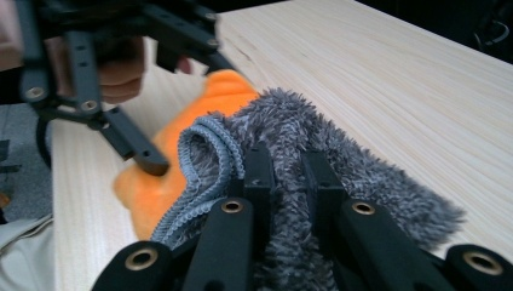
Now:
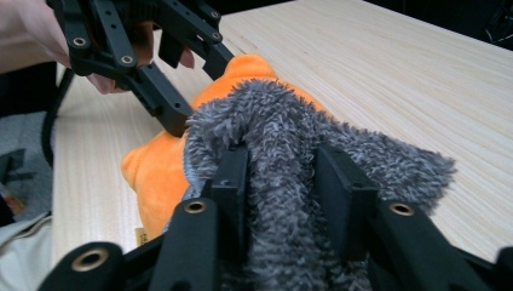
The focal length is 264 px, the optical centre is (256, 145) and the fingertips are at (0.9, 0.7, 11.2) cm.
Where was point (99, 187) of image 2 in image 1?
[100, 191]
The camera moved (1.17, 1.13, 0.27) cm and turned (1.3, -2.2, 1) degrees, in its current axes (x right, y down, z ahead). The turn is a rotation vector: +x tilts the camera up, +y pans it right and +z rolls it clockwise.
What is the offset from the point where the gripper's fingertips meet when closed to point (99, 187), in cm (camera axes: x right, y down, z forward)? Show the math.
In image 1: (100, 191)
Lens distortion: small
Corrected for the turn = (100, 191) rotated by (-1.3, 2.2, -1) degrees = (114, 199)
Shift in x = 114 − 99 = 15 px
Pixels from centre = 114 − 256 = -142 px
Depth = (focal length × move right − pixels from centre × move ahead) ÷ shift = (264 × 1.17 − (-142) × 0.27) ÷ 15 = (308.88 − (-38.34)) ÷ 15 = 347.22 ÷ 15 = 23.1 cm
Right of the camera = (x − centre x) × depth ÷ focal length = (99 − 256) × 23.1 ÷ 264 = -13.7 cm
Down from the camera = (y − centre y) × depth ÷ focal length = (187 − 145) × 23.1 ÷ 264 = 3.7 cm
From the fingertips = (right, down, depth) − fingertips = (-13.7, 3.7, 23.1) − (0.9, 0.7, 11.2) = (-14.6, 3.0, 11.9) cm
Would closing now pinch that exact spot? no
